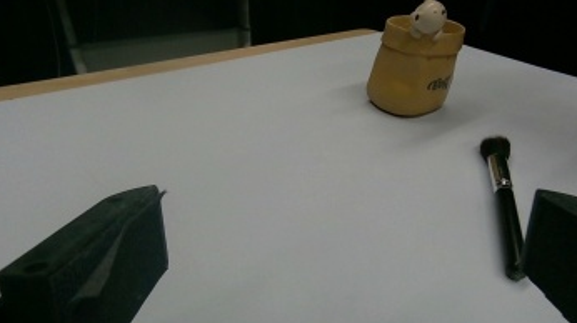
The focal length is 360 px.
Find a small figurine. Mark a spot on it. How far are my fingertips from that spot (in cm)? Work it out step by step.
Where the fingertips would meet: at (338, 205), depth ≈ 11.4 cm
Small figurine: at (427, 17), depth ≈ 29.2 cm
Ahead = object depth - fingertip depth = 29.2 - 11.4 = 17.8 cm
Right of the fingertips ≈ 8.8 cm
Down from the fingertips ≈ -14.1 cm
Straight-line distance = √(ahead² + right² + down²) = √(17.8² + 8.8² + (-14.1)²) = 24.4 cm
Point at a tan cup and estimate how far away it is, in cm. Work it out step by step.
Pixel: (414, 65)
Opposite edges: (399, 116), (424, 34)
Apparent size = √((424 - 399)² + (116 - 34)²) = 86 px
Real size ≈ 7.4 cm
Distance = focal length · real size / apparent size = 360 · 7.4 / 86 = 31.0 cm
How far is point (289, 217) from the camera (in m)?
0.228
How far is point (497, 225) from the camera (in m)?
0.234
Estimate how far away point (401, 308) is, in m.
0.179
